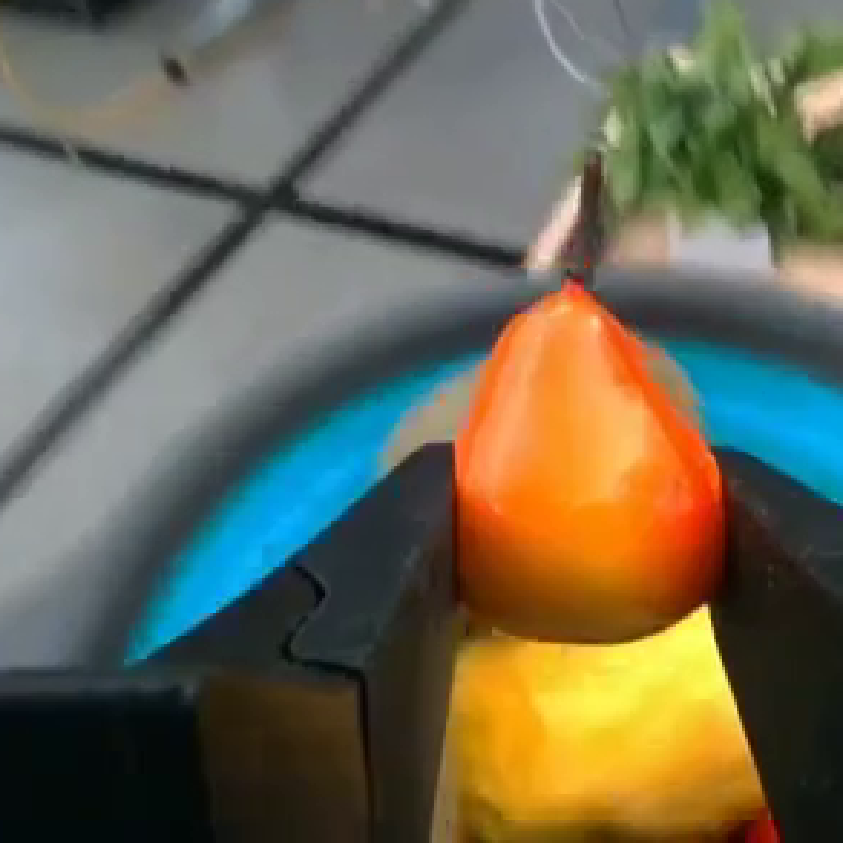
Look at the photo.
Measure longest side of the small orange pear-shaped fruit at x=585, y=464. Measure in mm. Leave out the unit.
37
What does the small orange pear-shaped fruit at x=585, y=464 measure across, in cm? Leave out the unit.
2.6
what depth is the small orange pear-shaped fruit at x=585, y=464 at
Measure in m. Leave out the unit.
0.090
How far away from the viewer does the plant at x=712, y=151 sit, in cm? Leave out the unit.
44.6
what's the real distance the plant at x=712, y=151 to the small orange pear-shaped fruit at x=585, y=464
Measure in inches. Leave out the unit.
15.0
